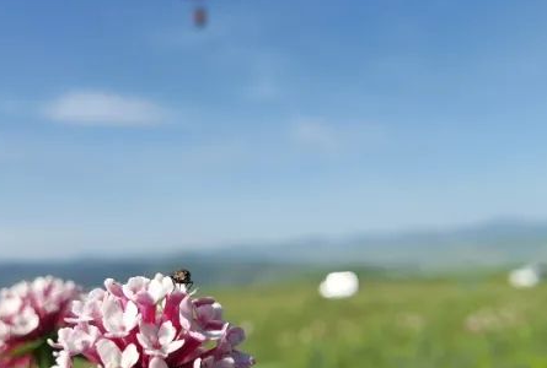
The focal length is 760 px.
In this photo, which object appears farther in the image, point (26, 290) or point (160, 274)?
point (26, 290)

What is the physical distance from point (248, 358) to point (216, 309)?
0.13 metres

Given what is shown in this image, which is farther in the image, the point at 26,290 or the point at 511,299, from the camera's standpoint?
the point at 511,299

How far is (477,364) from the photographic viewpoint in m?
9.15

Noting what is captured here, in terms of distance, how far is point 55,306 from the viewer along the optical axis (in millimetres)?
2490

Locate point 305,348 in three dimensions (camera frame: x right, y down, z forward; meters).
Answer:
(0.46, 2.44, 11.40)

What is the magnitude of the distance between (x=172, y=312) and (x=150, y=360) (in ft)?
0.36

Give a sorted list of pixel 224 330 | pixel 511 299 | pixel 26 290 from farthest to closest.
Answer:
pixel 511 299, pixel 26 290, pixel 224 330

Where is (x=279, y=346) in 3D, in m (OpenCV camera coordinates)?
(0.08, 2.53, 12.02)

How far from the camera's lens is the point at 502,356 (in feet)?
31.8

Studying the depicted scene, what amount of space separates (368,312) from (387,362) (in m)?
6.01

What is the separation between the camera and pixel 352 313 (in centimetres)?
1592

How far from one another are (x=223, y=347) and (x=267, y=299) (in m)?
20.8

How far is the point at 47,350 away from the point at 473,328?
33.7 feet

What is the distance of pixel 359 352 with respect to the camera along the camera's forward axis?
1082 centimetres

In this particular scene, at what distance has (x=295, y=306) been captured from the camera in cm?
1877

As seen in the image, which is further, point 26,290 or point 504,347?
point 504,347

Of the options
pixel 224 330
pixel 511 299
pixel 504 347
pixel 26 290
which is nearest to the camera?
pixel 224 330

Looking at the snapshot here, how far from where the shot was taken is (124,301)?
1.65 m

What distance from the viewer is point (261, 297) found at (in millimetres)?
23931

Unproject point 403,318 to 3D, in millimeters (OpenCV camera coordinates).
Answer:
(2304, 2391, 13842)

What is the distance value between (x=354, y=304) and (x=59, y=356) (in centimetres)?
1617

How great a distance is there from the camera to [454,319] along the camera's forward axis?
43.9ft
